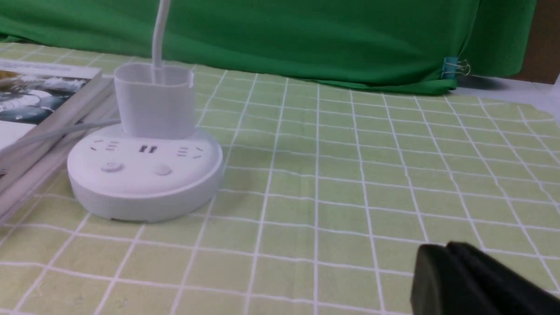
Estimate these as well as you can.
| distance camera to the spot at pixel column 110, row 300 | 28.8 cm |
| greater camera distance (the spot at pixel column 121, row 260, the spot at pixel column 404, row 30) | the spot at pixel column 404, row 30 |
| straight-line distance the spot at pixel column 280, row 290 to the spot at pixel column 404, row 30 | 45.6 cm |
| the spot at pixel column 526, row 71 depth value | 71.5 cm |
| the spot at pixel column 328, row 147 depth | 48.7 cm |
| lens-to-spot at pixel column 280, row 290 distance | 30.6 cm |
